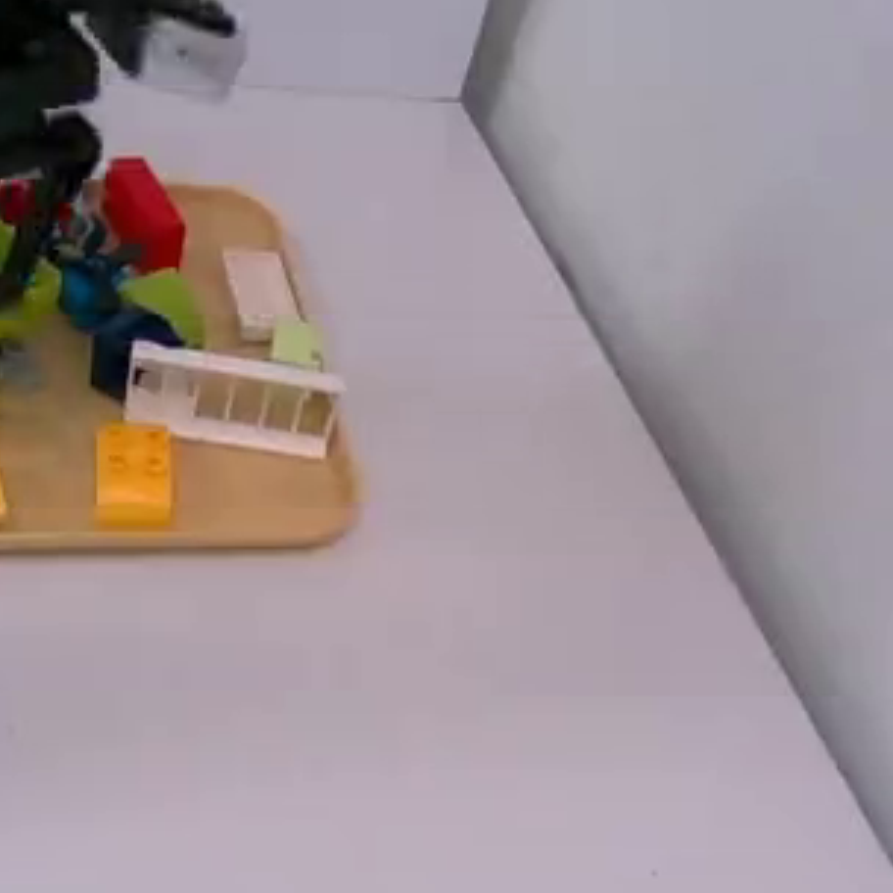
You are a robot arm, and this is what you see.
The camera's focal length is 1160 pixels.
**Question:** So how far away from us is the yellow block at <136, 453> in this picture, in inches? Roughly is fine.
**Answer:** 20 inches

**Question:** Is the breadth of the yellow block at <136, 453> smaller than 2.9 inches? Answer yes or no.
**Answer:** yes

